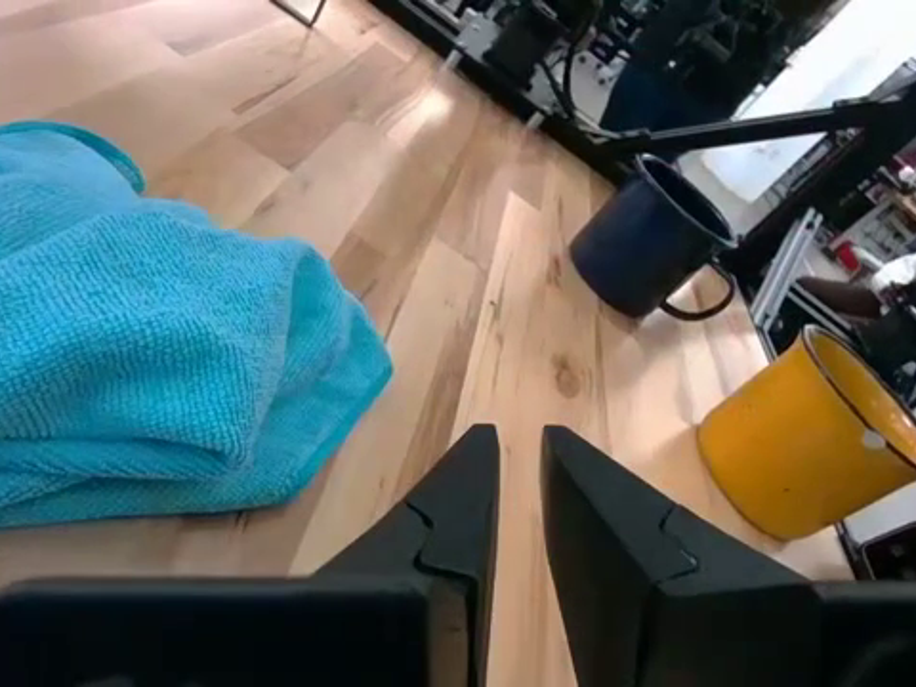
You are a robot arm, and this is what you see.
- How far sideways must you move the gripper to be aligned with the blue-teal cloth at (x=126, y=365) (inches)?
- left: 3.9 inches
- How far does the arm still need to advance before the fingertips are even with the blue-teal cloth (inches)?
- about 2.1 inches
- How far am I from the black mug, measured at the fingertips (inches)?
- about 14.7 inches
